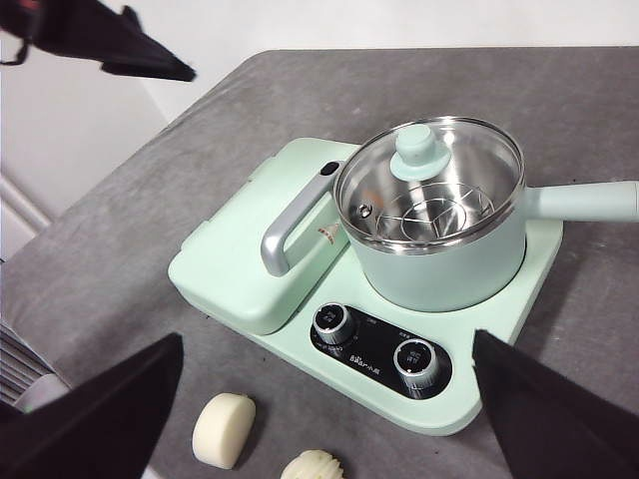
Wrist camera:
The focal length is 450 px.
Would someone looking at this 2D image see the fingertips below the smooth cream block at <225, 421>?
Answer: No
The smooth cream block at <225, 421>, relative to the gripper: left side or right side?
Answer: Left
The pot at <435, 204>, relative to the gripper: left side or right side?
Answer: Right
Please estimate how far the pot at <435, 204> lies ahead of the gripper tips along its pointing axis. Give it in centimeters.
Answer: Roughly 26.2 cm
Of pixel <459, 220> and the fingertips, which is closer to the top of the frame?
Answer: Pixel <459, 220>
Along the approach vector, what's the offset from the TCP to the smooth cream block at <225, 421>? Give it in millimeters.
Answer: Roughly 211 mm
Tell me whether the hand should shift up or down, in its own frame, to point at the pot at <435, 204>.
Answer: Down
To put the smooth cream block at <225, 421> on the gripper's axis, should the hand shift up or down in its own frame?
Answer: Down
